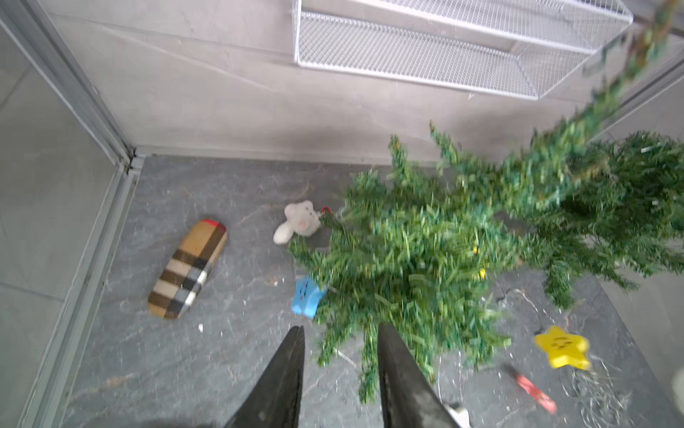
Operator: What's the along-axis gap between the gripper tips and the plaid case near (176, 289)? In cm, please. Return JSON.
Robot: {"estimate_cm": 21.7}
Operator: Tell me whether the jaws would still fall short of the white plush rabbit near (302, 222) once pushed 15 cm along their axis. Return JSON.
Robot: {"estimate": true}
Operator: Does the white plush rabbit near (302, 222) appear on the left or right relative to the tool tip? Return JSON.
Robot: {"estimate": "left"}
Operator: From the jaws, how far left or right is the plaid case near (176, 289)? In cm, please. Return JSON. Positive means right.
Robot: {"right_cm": -25.9}
